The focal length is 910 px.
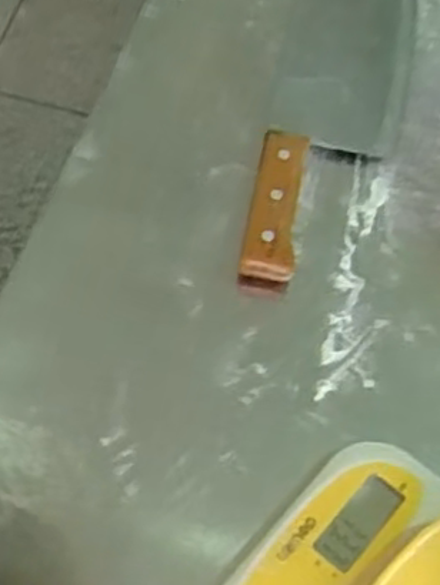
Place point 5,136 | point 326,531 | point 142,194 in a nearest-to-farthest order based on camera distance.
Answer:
point 326,531 → point 142,194 → point 5,136

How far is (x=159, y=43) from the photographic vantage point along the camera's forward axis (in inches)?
24.63

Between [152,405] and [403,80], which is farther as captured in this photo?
[403,80]

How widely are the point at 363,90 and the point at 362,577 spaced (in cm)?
31.3

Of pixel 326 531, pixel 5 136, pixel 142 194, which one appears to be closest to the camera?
pixel 326 531

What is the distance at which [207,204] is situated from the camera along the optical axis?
0.567m

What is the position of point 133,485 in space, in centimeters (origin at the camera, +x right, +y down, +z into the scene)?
(-4.6, 10.4, 48.1)

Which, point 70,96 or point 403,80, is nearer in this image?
point 403,80

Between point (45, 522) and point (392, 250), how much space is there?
0.851 feet

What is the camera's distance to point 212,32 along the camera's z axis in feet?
2.066

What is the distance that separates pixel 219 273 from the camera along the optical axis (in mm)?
546

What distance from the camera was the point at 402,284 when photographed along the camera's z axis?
0.549m

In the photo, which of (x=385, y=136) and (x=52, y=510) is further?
(x=385, y=136)

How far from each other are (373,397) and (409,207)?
12.7cm

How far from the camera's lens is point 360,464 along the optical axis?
0.482m

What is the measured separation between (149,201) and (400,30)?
215mm

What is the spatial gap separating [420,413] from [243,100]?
232mm

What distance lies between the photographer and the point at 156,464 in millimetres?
486

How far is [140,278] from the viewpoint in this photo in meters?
0.540

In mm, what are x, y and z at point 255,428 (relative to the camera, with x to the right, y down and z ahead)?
(19, 75, 499)

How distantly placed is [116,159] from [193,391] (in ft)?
0.542

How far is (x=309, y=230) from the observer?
563 millimetres

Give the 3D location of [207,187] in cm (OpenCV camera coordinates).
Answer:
(-0.8, -6.6, 57.2)
